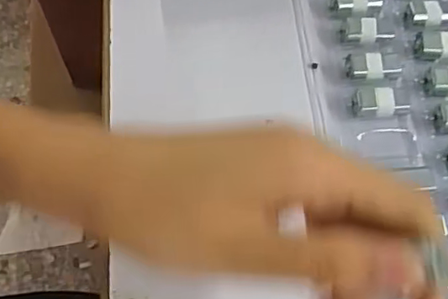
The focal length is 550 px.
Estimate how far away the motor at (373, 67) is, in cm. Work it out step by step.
Edge pixels: (344, 67), (402, 65)
Physical size ≈ 3.2 cm
Apparent size = √((402 - 344)² + (67 - 65)²) = 58 px
Depth = focal length × physical size / apparent size = 550 × 3.2 / 58 = 30.3 cm
